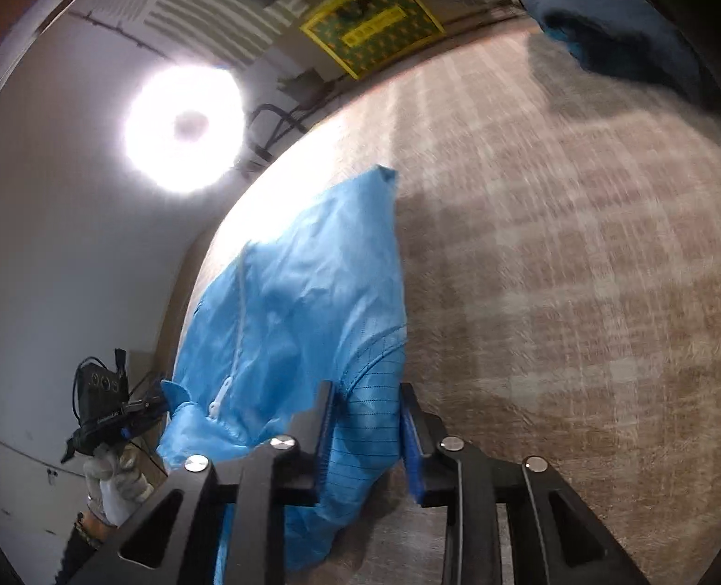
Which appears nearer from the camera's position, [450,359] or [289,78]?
[450,359]

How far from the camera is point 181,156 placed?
54.9 cm

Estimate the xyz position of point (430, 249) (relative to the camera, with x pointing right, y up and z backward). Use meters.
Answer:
(0.046, 0.029, -0.184)

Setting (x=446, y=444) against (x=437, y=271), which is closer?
(x=446, y=444)

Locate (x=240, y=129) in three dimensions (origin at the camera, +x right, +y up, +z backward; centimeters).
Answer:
(-30.1, 41.8, -59.1)

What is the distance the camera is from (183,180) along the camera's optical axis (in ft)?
1.883

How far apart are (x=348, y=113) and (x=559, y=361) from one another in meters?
0.459

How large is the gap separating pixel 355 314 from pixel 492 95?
266 millimetres

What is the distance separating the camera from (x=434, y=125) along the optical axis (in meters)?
0.246

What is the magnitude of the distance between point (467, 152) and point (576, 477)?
0.757ft

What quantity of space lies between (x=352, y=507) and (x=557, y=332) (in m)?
0.127

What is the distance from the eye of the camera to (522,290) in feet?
0.437

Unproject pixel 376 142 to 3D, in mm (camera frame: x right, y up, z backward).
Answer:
(18, 175, -299)

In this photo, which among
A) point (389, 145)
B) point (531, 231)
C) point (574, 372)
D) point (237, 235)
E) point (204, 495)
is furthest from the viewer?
point (237, 235)

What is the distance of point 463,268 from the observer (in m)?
0.162

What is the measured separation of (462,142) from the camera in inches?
8.30

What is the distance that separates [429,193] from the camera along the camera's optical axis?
20.9cm

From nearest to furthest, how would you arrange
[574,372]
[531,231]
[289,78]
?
[574,372], [531,231], [289,78]

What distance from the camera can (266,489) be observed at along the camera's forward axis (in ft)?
0.174

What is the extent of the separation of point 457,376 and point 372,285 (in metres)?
0.066

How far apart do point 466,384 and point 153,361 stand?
2.695m

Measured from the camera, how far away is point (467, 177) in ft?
0.628
